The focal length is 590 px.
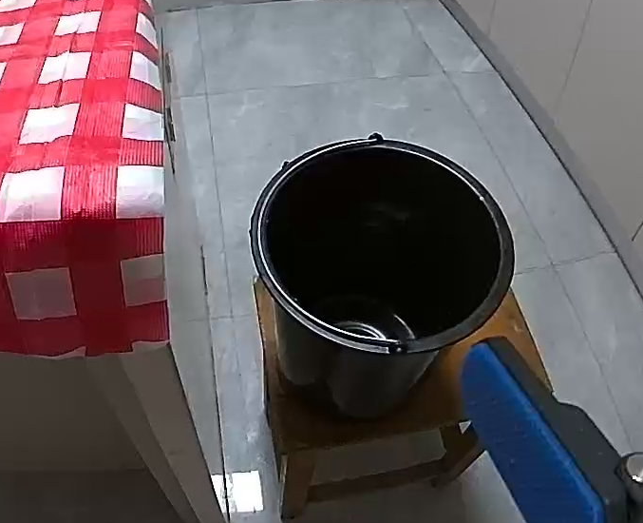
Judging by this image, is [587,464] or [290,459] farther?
[290,459]

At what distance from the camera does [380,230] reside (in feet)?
2.13

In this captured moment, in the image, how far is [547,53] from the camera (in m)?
1.48

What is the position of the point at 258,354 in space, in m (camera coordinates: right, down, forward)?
(-0.124, 0.191, 1.185)

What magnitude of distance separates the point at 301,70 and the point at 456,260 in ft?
4.37

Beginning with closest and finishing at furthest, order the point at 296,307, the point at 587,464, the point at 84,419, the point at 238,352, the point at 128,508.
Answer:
the point at 587,464 < the point at 296,307 < the point at 84,419 < the point at 128,508 < the point at 238,352

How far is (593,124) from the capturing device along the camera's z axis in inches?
53.55

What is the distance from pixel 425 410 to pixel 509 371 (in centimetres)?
58.5

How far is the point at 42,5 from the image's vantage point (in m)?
0.37

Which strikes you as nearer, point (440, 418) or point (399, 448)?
point (440, 418)

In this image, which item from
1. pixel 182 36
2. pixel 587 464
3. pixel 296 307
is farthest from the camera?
pixel 182 36

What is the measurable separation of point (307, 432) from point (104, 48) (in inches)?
18.41

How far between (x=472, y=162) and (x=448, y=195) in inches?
41.33

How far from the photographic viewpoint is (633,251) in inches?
51.11

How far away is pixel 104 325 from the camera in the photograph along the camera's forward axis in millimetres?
293

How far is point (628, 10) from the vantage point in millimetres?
1100

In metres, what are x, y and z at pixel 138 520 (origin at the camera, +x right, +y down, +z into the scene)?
(-0.305, 0.478, 0.943)

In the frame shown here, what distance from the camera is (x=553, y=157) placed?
1.59m

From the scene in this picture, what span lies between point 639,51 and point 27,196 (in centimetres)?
128.7

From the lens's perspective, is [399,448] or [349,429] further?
[399,448]

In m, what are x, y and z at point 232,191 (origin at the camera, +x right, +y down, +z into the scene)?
(-0.225, -0.176, 1.454)

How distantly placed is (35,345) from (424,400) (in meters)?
0.48

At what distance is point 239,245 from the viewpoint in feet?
4.43
